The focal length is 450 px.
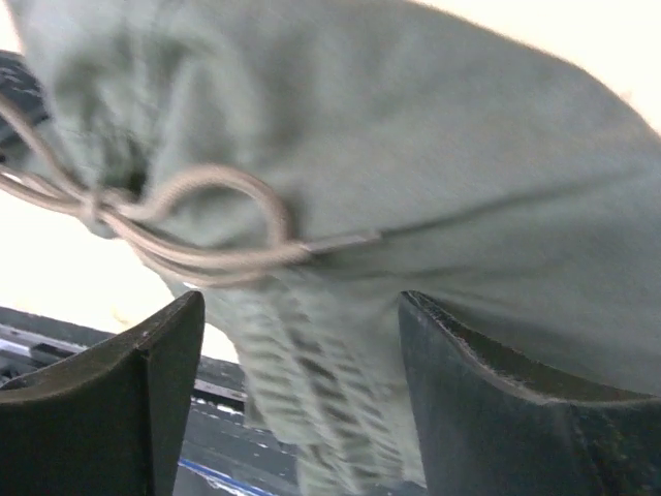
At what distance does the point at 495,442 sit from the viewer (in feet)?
0.246

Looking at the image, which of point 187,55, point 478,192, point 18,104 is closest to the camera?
point 478,192

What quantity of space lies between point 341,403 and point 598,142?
4.62 inches

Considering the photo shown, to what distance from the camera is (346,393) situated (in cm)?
16.3

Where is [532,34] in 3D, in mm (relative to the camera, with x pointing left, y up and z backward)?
(-64, 67, -146)

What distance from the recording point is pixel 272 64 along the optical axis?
0.148 meters

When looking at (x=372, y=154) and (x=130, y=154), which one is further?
(x=130, y=154)

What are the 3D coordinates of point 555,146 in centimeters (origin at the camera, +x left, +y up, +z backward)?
(-6.3, 2.8, -12.9)

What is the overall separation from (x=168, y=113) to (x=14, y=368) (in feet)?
1.269

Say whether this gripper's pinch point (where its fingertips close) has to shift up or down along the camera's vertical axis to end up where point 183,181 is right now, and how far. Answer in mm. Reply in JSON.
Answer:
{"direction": "up", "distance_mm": 41}

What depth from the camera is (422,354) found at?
12.0 cm

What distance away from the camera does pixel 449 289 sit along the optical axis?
14.4 centimetres

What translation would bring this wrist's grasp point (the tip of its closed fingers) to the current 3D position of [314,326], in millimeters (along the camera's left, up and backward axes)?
(-4, -10, -8)

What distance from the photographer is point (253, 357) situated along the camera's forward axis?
0.168 m

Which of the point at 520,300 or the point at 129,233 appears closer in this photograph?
the point at 520,300

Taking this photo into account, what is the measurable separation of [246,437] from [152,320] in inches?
7.84

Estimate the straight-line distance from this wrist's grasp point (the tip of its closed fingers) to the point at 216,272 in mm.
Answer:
34

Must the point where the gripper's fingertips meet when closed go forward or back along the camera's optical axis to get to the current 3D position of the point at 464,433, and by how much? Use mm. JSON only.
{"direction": "back", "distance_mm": 60}

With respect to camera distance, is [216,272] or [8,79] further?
[8,79]

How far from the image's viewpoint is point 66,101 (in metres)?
0.171

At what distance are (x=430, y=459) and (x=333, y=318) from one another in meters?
0.056

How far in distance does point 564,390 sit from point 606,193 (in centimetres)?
7.8

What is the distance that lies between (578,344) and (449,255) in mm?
45

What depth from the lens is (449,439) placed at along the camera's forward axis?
0.098 m

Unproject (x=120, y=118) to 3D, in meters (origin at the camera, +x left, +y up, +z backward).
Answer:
(0.082, 0.051, -0.171)

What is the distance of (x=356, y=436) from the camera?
0.167 m

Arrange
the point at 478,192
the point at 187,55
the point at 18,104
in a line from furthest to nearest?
the point at 18,104 > the point at 187,55 > the point at 478,192
